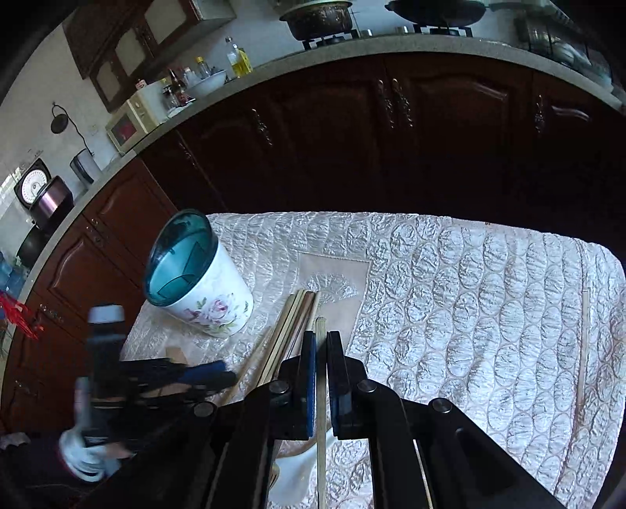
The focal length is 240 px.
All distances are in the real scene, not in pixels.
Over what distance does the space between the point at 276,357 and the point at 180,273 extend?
17.7 centimetres

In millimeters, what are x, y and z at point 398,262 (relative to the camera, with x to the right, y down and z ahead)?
(96, -18, 267)

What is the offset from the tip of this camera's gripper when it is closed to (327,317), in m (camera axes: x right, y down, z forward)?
(0.013, 0.010, 0.155)

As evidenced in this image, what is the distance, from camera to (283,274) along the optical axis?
0.343 meters

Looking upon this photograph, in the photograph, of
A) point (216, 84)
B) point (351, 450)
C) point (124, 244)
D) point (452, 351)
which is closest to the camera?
point (351, 450)

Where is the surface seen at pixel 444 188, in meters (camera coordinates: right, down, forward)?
(0.410, -0.285, 0.655)

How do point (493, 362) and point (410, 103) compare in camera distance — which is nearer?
point (493, 362)

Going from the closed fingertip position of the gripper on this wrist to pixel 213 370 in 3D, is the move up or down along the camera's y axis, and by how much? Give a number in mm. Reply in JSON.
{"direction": "down", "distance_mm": 64}

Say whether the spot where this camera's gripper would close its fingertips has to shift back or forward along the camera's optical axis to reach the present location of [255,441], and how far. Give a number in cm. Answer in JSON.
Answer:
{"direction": "back", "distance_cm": 7.5}

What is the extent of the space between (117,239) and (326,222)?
1.145 meters

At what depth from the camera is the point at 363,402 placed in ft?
0.251

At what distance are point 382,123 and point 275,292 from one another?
0.559 meters

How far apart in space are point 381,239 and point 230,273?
0.183 meters

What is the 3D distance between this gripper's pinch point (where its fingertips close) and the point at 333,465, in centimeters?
15.4

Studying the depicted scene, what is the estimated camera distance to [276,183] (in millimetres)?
866

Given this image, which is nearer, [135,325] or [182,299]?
[182,299]

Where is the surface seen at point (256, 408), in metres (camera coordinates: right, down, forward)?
(-0.019, 0.042, 0.068)

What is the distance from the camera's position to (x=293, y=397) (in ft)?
0.260

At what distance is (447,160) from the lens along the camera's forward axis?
571 millimetres

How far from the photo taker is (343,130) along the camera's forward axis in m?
0.613

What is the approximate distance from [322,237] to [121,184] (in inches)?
46.24

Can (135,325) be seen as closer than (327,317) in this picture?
No

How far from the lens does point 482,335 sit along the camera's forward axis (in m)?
0.206

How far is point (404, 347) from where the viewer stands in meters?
0.234

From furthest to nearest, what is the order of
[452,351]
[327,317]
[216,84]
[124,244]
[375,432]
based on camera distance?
[124,244] > [216,84] > [327,317] > [452,351] > [375,432]

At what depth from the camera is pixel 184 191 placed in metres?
1.042

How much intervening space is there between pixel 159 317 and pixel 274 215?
0.953 ft
